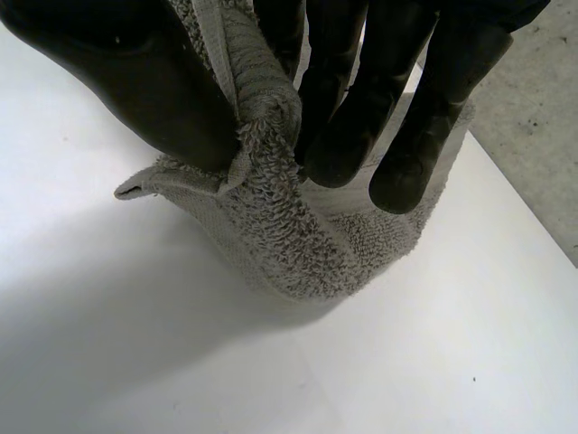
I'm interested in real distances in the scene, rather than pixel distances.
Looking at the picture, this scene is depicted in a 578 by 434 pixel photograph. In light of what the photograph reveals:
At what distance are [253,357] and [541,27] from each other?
0.614m

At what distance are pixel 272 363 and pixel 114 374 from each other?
0.072 m

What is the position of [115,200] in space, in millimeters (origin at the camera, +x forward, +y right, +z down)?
(184, -88, -7)

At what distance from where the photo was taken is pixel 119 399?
138 millimetres

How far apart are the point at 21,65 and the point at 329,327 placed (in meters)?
0.232

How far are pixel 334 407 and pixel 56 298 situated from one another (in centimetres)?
14.0

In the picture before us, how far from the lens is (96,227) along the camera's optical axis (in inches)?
6.71

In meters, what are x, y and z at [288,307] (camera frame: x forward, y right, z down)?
(0.200, 0.002, 0.053)

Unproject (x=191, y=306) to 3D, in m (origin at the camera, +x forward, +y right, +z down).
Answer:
(0.173, -0.046, 0.045)

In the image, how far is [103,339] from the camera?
0.146 metres

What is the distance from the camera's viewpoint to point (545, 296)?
0.410m

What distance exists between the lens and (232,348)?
17.1cm

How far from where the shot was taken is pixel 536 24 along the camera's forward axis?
20.18 inches

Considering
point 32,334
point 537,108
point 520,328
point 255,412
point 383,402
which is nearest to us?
point 32,334

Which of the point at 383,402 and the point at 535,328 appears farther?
the point at 535,328

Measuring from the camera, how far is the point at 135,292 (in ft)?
0.535

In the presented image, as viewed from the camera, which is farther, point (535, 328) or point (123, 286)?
point (535, 328)

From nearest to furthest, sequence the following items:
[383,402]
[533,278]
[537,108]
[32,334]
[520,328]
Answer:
[32,334]
[383,402]
[520,328]
[533,278]
[537,108]

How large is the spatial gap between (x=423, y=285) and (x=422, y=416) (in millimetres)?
100

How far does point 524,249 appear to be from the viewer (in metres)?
0.454

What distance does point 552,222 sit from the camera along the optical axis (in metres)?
0.549

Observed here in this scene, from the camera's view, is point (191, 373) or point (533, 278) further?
point (533, 278)

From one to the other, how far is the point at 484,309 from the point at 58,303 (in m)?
0.321
